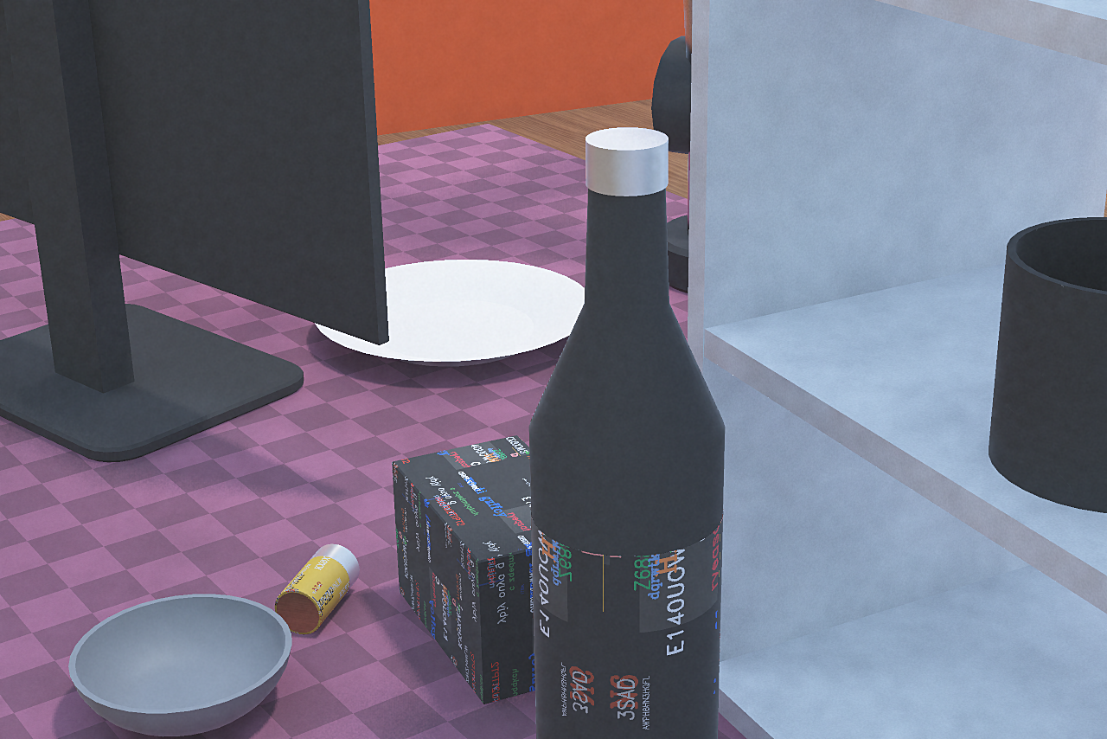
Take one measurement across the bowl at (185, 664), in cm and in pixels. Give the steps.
Actual size ≈ 10.1 cm
Endpoints: (75, 685), (291, 645)
Apparent size = sqrt((291 - 75)^2 + (685 - 645)^2) = 220 px
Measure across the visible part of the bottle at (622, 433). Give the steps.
Actual size ≈ 7.4 cm
Endpoints: (529, 433), (724, 433)
Apparent size = 724 - 529 = 195 px
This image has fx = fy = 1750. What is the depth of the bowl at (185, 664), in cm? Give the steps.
Distance = focal length * actual size / apparent size = 1750 * 10.1 / 220 = 80.3 cm
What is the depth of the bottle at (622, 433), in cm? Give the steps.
Distance = focal length * actual size / apparent size = 1750 * 7.4 / 195 = 66.4 cm
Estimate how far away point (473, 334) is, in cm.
125.0
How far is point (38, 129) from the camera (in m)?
1.103
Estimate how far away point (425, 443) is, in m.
1.096
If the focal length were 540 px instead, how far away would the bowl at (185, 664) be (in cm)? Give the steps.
Distance = focal length * actual size / apparent size = 540 * 10.1 / 220 = 24.8 cm
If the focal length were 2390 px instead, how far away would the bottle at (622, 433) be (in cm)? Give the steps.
Distance = focal length * actual size / apparent size = 2390 * 7.4 / 195 = 90.7 cm
